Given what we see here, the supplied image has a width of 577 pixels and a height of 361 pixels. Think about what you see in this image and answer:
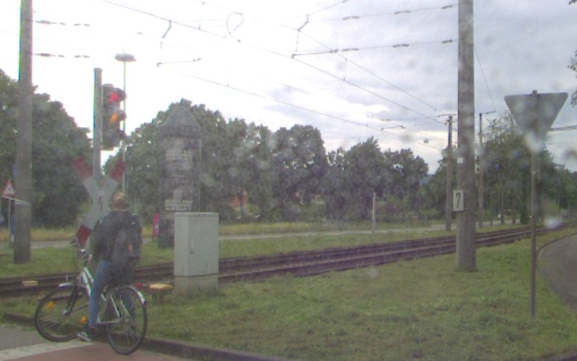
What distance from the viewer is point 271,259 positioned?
25.3m

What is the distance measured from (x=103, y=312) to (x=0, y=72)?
5806cm

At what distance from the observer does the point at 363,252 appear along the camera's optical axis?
94.4 ft

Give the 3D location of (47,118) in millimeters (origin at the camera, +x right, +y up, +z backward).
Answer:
(-19735, 4859, -60877)

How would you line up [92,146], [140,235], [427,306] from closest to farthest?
[140,235]
[427,306]
[92,146]

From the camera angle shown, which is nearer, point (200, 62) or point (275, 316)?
point (275, 316)

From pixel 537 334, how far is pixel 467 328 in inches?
33.2

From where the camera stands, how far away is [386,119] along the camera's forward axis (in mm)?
32611

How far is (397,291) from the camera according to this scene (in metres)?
12.7

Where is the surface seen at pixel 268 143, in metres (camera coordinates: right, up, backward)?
(-2.01, 3.93, -79.98)

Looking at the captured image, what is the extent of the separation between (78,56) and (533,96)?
1381cm

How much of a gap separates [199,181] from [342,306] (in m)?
17.2

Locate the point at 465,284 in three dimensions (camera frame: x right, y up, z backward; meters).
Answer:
(3.57, -2.00, -13.96)

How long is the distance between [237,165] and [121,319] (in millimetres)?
67003

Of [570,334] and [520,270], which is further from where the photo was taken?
[520,270]

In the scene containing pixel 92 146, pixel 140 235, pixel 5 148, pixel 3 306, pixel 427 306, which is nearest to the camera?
pixel 140 235

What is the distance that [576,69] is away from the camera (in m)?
26.6

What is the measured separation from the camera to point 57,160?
195ft

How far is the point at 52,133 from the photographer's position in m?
60.3

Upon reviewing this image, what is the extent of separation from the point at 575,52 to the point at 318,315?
19023 millimetres

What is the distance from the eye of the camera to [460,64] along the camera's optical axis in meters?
17.8

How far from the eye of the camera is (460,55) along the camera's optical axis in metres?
17.8

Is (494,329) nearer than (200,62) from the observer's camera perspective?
Yes
